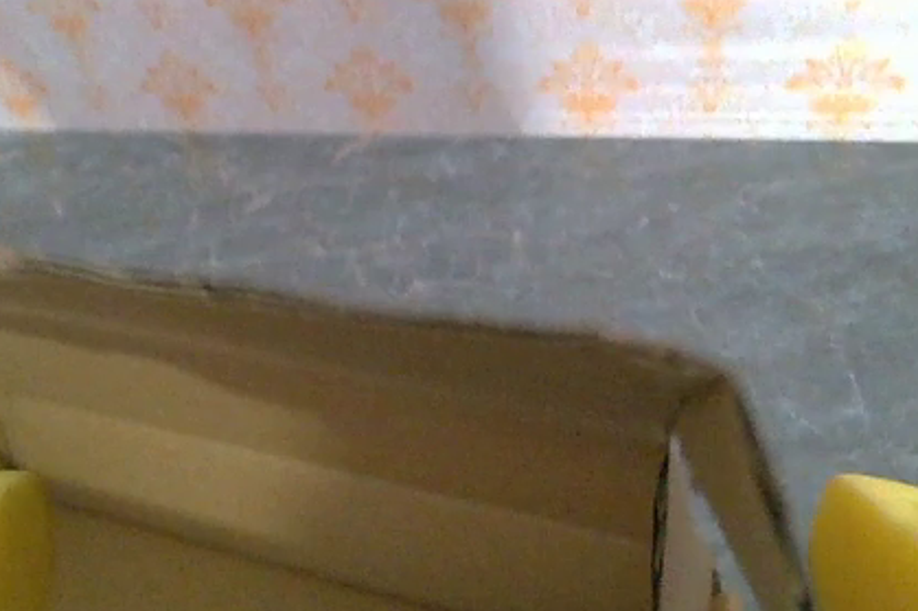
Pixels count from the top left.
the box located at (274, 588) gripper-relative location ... Left by 5.4 centimetres, down by 17.7 centimetres, forward by 13.5 centimetres
